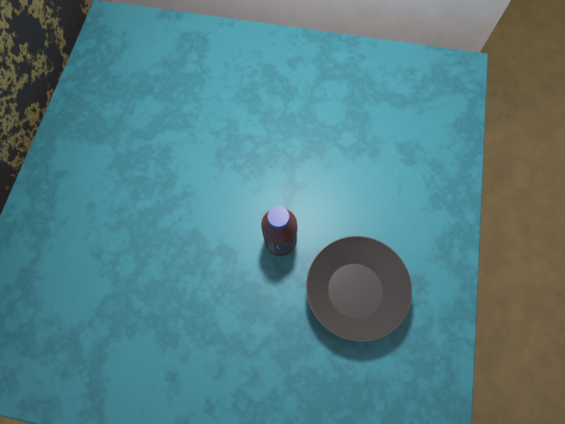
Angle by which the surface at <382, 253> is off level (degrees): 48
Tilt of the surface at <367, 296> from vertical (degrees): 90
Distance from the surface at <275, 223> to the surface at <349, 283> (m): 0.177
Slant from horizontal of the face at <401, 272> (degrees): 49
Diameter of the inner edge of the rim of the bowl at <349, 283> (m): 0.156
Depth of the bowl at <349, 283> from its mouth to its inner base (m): 0.037
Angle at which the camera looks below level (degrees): 70
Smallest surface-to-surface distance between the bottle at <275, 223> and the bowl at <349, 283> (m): 0.039
